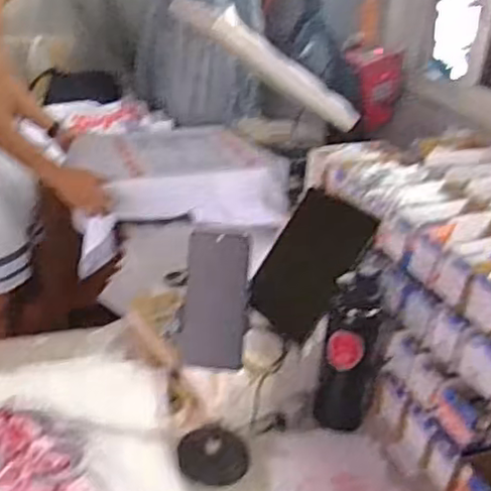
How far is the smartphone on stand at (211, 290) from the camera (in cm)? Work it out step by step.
Opposite edges: (222, 232), (210, 368)
Physical size ≈ 17.9 cm
Size in pixels = √((222 − 210)² + (368 − 232)²) = 137 px
Focal length ≈ 660 px
Depth = focal length × physical size ÷ size in pixels = 660 × 17.9 ÷ 137 = 86.2 cm
